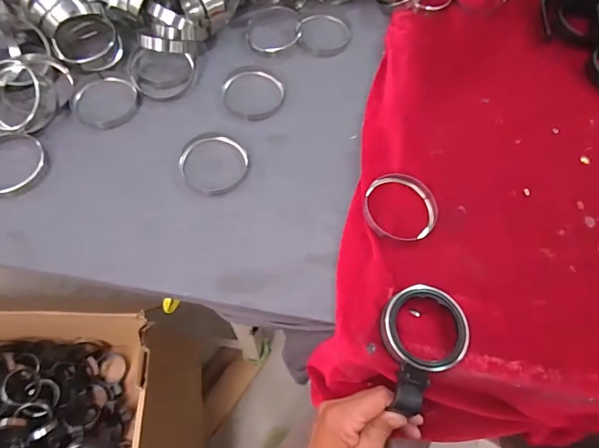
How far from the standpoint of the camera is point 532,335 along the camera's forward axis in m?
0.38

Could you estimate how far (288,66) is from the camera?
500 millimetres

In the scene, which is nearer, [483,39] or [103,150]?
[103,150]

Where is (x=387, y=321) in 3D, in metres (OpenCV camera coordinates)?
(0.075, 0.082, 0.352)

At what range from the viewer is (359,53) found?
0.51m

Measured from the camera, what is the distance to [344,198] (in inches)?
16.82

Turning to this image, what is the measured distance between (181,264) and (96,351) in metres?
0.70

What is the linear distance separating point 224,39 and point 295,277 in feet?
1.02

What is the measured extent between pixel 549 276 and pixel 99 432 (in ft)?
3.02

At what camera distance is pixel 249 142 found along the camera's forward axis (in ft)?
1.47

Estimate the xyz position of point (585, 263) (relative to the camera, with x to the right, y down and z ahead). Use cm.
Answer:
(27.9, 3.8, 40.9)

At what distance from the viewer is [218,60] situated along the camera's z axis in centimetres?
48.8

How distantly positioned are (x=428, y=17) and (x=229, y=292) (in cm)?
42.8

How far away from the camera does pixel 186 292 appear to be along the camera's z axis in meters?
0.39

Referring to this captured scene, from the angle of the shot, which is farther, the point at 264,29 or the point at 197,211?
the point at 264,29

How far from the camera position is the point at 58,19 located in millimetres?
436

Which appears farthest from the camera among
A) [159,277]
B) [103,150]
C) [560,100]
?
[560,100]

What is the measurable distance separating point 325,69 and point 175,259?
29.1cm

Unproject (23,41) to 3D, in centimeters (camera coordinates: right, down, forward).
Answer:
(-32.1, -21.2, 46.4)

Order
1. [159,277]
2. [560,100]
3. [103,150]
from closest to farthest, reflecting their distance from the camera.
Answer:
[159,277]
[103,150]
[560,100]

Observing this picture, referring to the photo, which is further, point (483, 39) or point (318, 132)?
point (483, 39)

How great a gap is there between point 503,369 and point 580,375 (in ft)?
0.24

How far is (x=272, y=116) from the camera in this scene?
1.532 feet
